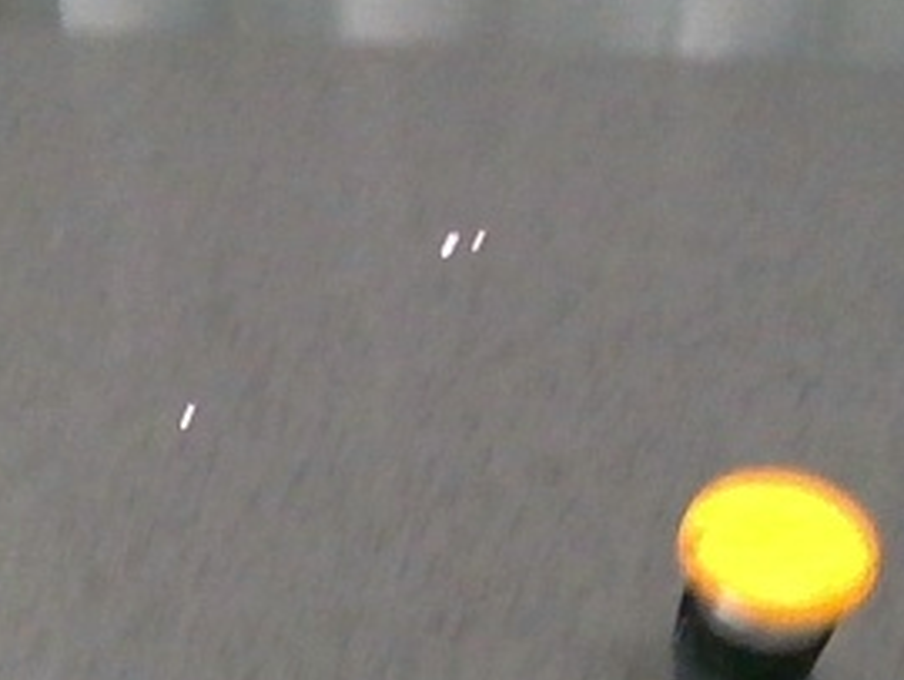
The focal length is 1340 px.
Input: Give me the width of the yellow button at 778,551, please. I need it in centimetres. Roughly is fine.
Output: about 4 centimetres
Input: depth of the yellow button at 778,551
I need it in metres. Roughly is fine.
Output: about 0.26 metres
